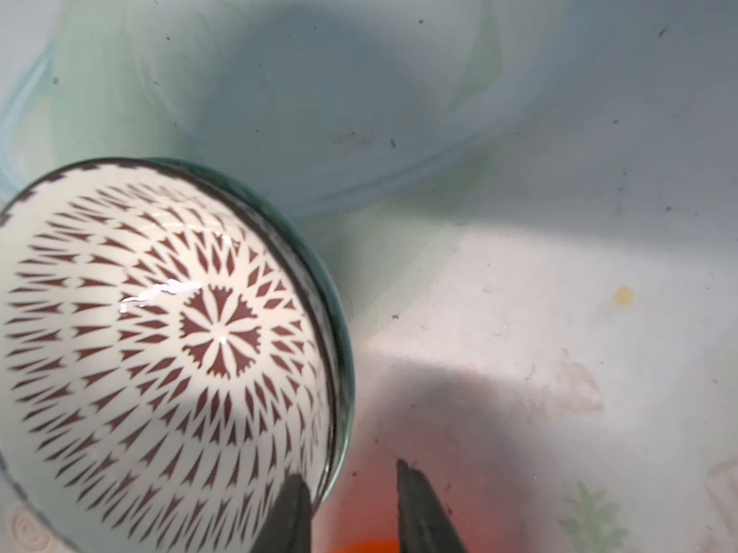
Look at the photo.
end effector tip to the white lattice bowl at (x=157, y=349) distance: 3.7 inches
